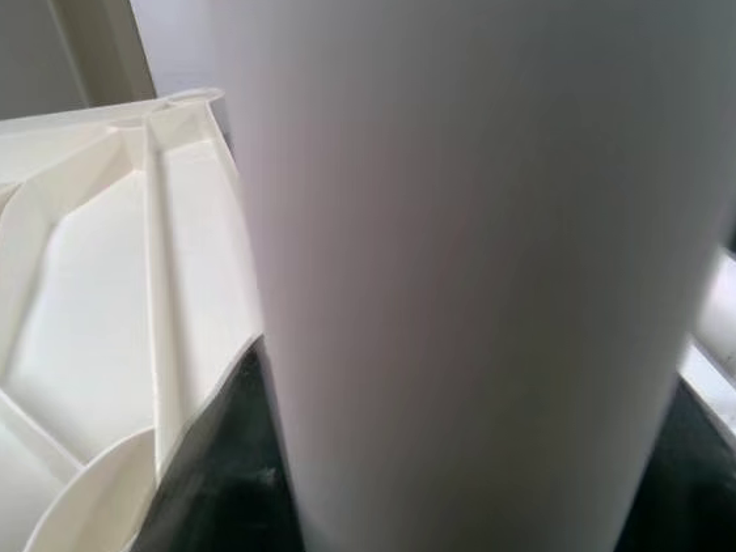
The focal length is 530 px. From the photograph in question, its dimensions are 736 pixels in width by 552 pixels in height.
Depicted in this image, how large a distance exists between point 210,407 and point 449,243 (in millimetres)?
39

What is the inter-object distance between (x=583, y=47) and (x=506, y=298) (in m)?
0.022

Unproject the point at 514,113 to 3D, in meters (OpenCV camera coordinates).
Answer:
(0.012, -0.013, 0.042)

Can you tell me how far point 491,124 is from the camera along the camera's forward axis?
0.140 ft

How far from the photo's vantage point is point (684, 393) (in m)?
0.069

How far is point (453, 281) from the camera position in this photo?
49 mm

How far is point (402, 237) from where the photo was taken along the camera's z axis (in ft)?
0.156

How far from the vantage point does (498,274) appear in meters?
0.048

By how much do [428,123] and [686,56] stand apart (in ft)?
0.074

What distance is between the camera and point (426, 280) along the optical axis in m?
0.049

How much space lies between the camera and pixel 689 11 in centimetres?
4.1

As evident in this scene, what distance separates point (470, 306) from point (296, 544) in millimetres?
36

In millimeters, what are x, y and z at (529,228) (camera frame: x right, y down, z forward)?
(14, -4, 46)

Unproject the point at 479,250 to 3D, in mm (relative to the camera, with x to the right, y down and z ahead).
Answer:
(10, -2, 47)

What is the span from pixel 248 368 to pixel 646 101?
2.20 inches

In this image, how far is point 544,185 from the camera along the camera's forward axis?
0.045 m

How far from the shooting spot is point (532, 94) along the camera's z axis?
4.2 cm
